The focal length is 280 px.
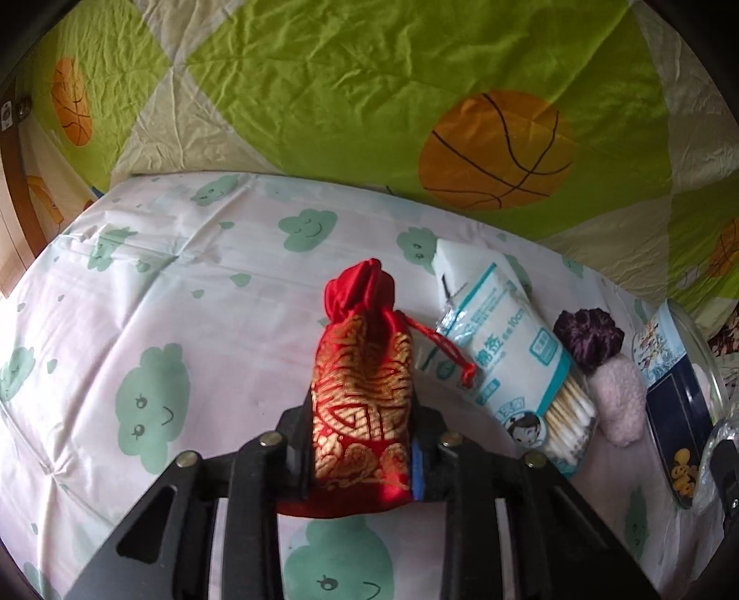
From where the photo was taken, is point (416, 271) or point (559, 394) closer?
point (559, 394)

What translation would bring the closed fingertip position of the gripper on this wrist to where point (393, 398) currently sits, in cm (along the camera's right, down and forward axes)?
(1.1, -0.7, -4.0)

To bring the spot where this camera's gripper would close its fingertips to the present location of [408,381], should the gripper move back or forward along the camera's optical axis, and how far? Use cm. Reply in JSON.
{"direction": "back", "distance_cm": 3.3}

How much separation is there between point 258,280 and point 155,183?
0.237 metres

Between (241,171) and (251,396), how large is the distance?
0.820 feet

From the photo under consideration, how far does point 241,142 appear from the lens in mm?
220

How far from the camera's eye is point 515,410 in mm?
115

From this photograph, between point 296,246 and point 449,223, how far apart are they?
158 millimetres

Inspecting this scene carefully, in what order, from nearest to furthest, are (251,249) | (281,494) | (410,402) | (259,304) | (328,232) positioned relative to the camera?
(281,494) → (410,402) → (259,304) → (251,249) → (328,232)

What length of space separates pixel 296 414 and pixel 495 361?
93mm

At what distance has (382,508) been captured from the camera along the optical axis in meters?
0.076

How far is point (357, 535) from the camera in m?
0.091

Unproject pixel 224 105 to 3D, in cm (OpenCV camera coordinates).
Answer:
(-12.5, -19.4, 18.3)

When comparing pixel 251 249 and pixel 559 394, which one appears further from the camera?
pixel 251 249

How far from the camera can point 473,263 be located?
18.3cm

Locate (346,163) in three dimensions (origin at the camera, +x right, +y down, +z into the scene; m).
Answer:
(-0.014, -0.143, 0.238)

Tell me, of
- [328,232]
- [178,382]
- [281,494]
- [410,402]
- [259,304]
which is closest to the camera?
[281,494]

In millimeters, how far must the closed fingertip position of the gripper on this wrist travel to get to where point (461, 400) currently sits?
56

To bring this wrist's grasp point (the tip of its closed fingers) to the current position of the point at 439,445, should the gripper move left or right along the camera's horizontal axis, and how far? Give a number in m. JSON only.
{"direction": "right", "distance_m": 0.024}

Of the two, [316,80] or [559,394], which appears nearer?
[559,394]

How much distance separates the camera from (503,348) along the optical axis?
122mm

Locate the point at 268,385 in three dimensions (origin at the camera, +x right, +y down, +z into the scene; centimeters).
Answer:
(-4.5, 3.4, 12.9)

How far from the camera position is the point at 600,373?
14.2 cm

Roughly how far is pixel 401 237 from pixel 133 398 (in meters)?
0.228

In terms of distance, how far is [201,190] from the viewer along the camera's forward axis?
0.787 feet

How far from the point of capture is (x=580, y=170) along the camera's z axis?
0.188 m

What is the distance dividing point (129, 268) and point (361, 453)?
203 mm
